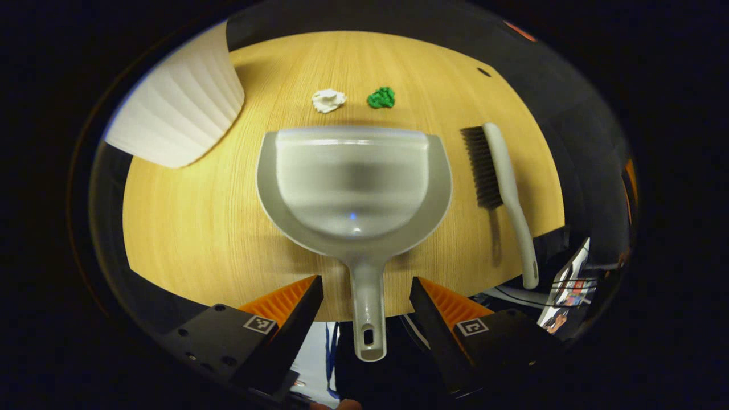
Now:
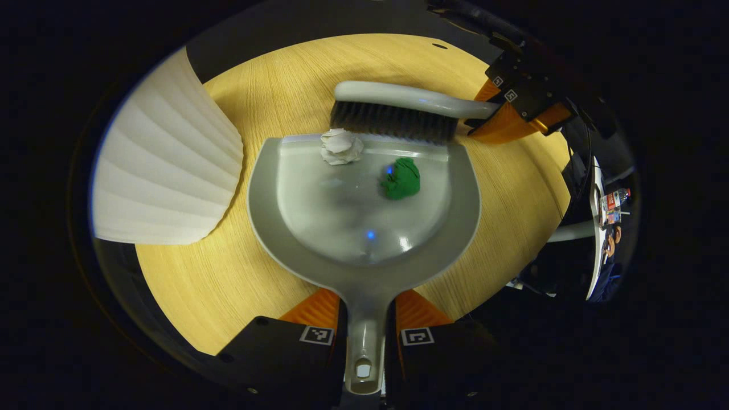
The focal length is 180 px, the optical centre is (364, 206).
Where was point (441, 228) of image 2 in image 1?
[331, 205]
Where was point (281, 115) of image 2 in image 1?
[282, 92]
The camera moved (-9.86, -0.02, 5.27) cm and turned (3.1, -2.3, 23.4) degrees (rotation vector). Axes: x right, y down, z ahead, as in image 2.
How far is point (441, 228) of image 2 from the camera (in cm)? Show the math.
In image 1: (331, 205)
Lens distortion: small
Corrected for the turn = (331, 205) rotated by (-3.1, 2.3, -23.4) degrees = (342, 226)
Parallax in x = 342 - 441 = -99 px
Pixels from centre = 342 - 364 = -22 px
Depth = (focal length * move right - pixels from centre * move ahead) / parallax = (180 * (-9.86) - (-22) * 5.27) / (-99) = (-1774.8 - (-115.94)) / (-99) = -1658.86 / (-99) = 16.8 cm
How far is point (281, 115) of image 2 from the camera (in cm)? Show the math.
In image 1: (282, 92)
Lens distortion: too large to triangulate
Estimated depth ~ 20.4 cm
